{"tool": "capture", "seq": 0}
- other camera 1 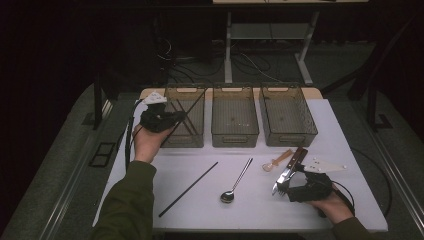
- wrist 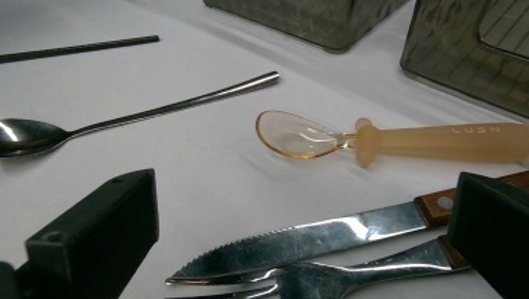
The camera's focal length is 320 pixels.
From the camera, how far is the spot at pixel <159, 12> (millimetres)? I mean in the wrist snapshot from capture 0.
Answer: It's roughly 289 millimetres from the lens.
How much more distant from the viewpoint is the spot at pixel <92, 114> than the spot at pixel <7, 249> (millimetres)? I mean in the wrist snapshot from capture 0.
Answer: It's 57 millimetres farther away.
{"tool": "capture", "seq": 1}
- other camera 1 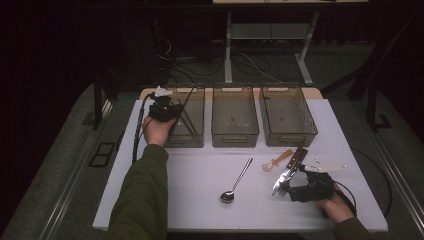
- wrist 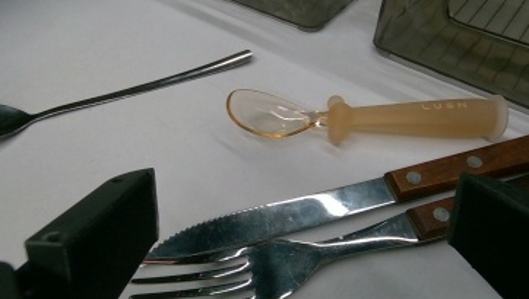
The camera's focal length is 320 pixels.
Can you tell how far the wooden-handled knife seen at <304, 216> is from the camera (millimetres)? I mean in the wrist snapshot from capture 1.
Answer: Roughly 130 millimetres from the viewpoint.
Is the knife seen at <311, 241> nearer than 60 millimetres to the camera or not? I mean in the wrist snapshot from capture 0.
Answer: no
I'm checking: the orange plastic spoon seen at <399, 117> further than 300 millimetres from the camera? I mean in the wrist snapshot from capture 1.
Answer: no
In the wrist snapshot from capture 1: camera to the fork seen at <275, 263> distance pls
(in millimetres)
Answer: It's about 119 millimetres away.
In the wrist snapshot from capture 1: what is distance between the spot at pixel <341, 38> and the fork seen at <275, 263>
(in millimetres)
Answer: 152 millimetres or so.
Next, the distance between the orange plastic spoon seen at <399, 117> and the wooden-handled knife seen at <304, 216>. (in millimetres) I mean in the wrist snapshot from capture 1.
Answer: Looks like 66 millimetres.
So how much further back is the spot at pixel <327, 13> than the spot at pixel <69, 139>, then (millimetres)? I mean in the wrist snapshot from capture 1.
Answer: About 41 millimetres further away.
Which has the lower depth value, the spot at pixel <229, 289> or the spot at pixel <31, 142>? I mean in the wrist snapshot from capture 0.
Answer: I'd say the spot at pixel <229, 289>.
